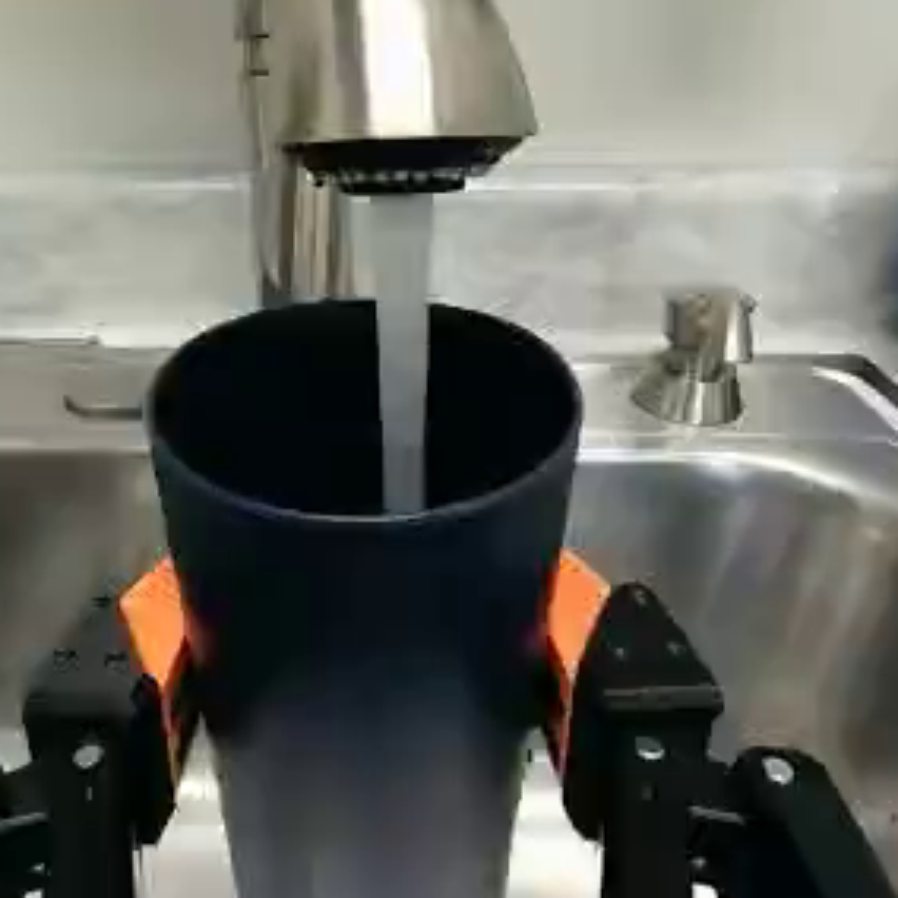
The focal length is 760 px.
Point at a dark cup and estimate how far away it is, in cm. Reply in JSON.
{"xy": [365, 640], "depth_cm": 10.3}
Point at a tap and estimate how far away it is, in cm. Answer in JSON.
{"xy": [384, 86], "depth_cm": 12.2}
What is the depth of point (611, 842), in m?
0.109
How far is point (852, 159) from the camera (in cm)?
42.5
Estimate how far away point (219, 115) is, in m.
0.431
